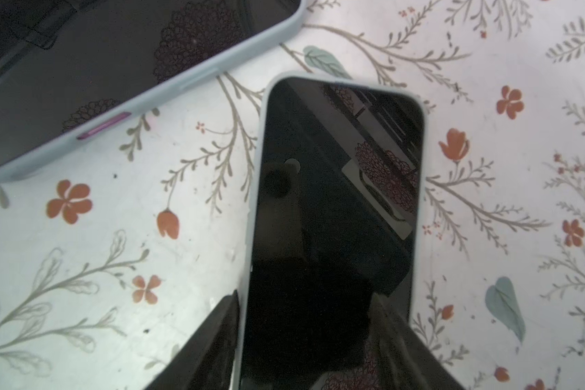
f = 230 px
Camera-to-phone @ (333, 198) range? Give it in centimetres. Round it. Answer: approximately 11 cm
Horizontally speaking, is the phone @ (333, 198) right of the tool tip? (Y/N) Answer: Y
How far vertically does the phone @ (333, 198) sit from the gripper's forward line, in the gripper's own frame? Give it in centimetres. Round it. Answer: up: 3 cm
